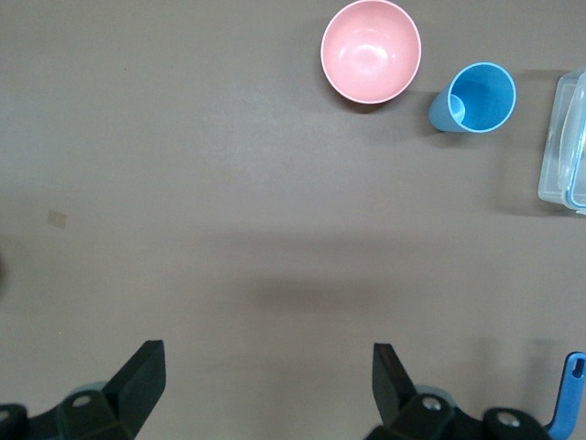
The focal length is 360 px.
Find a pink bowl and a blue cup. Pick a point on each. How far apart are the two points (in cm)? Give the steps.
Pink bowl: at (371, 43), depth ≈ 51.1 cm
Blue cup: at (477, 103), depth ≈ 50.3 cm
Difference across the image ≈ 17.5 cm
Depth difference = 51.1 − 50.3 = 0.8 cm
Straight-line distance = √(difference across the image² + depth difference²) = √(17.5² + 0.8²) = 17.5 cm
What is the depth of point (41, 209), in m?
0.568
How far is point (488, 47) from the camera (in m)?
0.526
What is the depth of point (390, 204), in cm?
55.8
